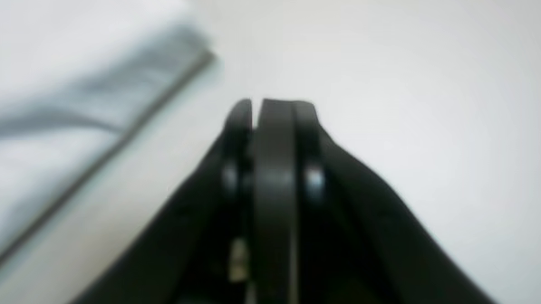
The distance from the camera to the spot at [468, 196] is 15.8 cm.
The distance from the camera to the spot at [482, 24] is 16.3 cm.
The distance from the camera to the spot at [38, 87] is 15.3 cm.
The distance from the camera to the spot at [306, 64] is 16.5 cm.
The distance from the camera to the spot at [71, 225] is 16.5 cm.
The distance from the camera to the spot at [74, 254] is 16.4 cm.
